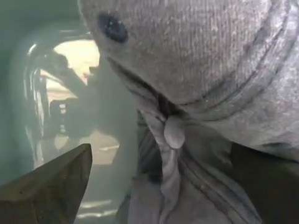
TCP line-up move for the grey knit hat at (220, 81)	right 0.4 in / up 1.8 in
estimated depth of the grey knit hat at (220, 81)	2.1 in
